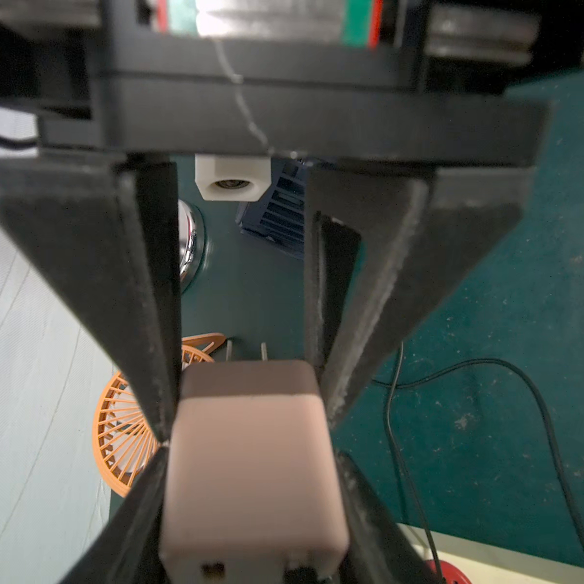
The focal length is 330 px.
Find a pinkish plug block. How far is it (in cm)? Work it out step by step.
Pixel: (252, 505)
Opposite edges: (167, 472), (337, 472)
Size in the image = 337 − 167 = 170 px
Actual size ≈ 4.0 cm
Depth = focal length × actual size ÷ size in the image = 330 × 4.0 ÷ 170 = 7.8 cm
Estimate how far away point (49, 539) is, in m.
0.392
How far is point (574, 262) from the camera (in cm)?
21.2
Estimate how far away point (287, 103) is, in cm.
5.0
